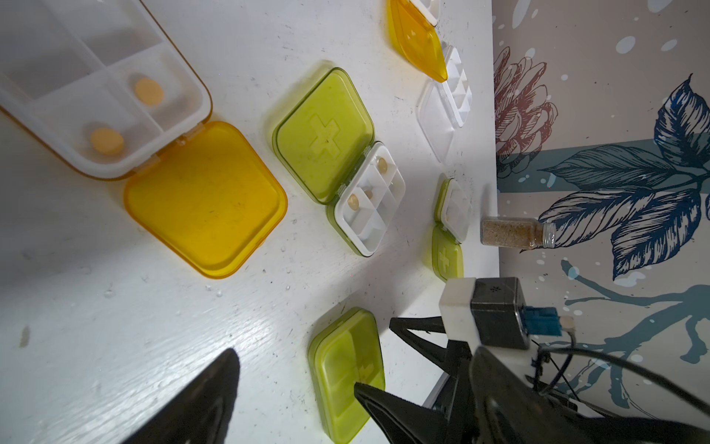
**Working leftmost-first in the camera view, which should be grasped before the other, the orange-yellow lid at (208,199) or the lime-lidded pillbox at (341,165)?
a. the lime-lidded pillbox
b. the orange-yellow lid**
b

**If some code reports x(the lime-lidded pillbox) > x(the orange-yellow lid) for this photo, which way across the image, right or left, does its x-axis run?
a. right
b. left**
a

